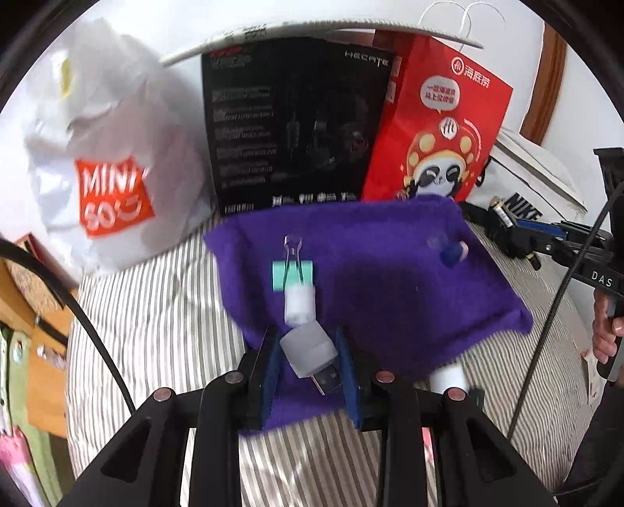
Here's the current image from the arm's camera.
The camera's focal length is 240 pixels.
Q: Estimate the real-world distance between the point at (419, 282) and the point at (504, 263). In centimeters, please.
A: I get 22 cm.
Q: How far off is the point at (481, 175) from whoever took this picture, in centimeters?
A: Looks like 34 cm.
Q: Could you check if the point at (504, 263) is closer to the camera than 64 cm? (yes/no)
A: Yes
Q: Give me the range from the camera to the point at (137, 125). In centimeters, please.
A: The point at (137, 125) sits about 12 cm away.
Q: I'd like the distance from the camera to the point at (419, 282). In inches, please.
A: Approximately 11 in.
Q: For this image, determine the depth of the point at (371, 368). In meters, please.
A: 0.08 m or so.
